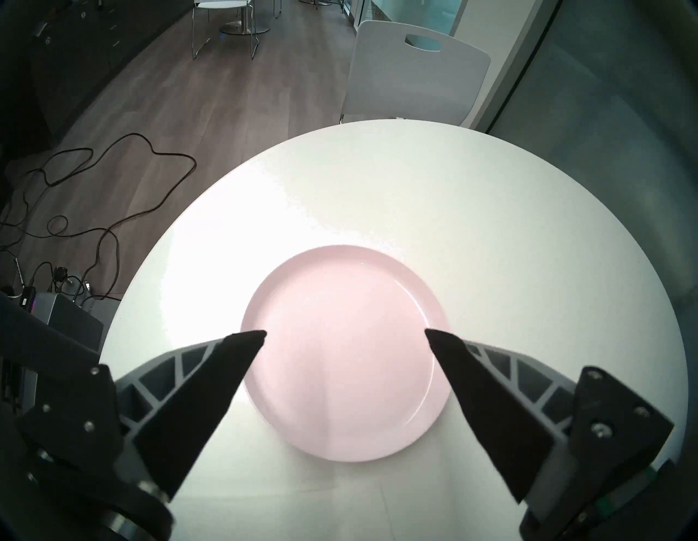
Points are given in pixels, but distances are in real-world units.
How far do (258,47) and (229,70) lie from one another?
67.2 centimetres

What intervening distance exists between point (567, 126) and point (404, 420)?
3.307ft

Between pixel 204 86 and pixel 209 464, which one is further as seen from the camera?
pixel 204 86

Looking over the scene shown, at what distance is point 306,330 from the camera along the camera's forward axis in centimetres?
23.9

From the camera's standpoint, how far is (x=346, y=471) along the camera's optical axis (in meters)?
0.18

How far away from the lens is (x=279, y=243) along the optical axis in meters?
0.28

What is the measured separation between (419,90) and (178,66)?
7.718 ft

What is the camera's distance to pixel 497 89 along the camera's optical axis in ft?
2.94

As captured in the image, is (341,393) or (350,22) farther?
(350,22)

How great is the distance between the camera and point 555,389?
60 mm

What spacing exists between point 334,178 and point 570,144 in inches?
33.64

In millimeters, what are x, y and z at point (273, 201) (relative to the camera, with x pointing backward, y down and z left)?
(-312, -74, 86)

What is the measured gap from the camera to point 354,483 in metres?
0.18

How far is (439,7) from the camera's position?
1.37 metres

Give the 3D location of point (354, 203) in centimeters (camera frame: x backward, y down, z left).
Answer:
(-33.2, -7.6, -1.1)

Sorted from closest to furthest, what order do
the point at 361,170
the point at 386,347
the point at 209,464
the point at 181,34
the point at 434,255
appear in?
the point at 209,464 < the point at 386,347 < the point at 434,255 < the point at 361,170 < the point at 181,34

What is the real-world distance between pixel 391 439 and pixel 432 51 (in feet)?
3.34

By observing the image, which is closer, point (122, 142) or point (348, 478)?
point (348, 478)

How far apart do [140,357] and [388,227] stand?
0.28 m

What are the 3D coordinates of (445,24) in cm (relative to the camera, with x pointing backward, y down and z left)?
(-134.1, -143.7, -60.0)

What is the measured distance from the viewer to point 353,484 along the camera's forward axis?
0.18 meters

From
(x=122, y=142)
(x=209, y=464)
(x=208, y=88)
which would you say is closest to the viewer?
(x=209, y=464)

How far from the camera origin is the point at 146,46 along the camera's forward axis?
2.15m
